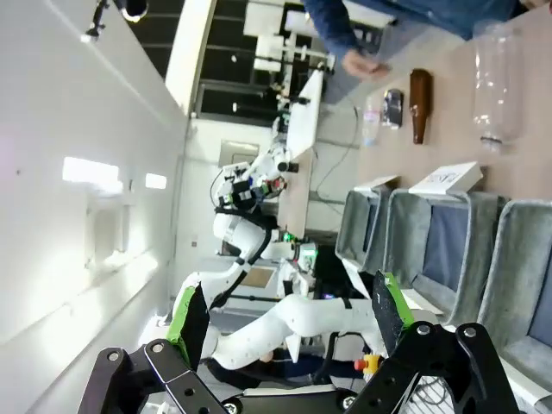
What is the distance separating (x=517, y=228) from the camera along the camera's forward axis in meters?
0.31

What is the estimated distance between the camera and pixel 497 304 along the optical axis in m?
0.32

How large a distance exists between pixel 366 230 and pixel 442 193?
14.89 inches

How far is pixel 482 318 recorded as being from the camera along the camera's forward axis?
0.32m

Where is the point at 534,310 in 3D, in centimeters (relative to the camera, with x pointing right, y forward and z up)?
(35.7, 30.3, -12.8)

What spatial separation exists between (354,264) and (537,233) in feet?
1.52

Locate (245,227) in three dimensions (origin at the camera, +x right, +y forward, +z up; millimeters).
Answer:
(-81, 994, -35)

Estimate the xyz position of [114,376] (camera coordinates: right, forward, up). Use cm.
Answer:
(-5.2, 8.5, -5.3)

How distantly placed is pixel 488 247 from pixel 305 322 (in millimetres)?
577

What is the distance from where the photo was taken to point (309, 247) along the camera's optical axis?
1.67 metres

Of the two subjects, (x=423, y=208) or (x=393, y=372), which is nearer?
(x=393, y=372)

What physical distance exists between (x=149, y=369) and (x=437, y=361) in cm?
9.7

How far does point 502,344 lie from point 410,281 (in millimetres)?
272

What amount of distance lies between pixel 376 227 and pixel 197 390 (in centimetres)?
56.2

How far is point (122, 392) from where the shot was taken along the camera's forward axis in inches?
3.46

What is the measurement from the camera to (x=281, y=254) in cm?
180.2

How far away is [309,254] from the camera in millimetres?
1650

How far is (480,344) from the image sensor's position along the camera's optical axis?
0.08m

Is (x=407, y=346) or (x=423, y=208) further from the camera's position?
(x=423, y=208)

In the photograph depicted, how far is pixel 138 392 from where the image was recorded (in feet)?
0.31
